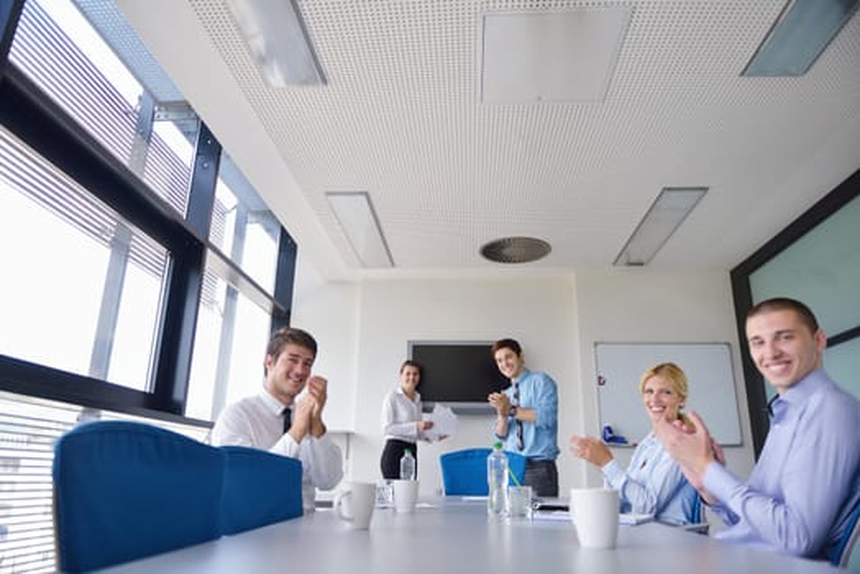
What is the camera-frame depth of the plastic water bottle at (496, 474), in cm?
184.2
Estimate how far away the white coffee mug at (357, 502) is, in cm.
122.0
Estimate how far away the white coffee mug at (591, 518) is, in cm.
99.7
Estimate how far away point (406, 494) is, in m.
1.725
